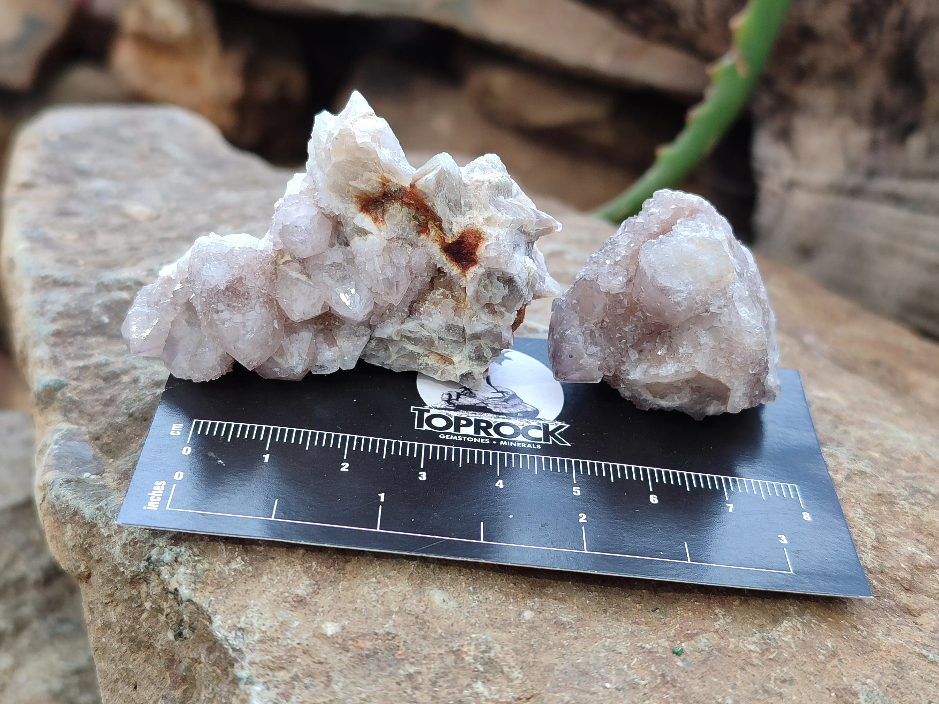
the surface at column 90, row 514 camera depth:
15.0 cm
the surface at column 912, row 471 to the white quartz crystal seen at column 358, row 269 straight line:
8.6 cm
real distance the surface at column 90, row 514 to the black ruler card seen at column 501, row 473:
5.3 cm
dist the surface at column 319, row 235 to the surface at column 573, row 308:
3.7 cm
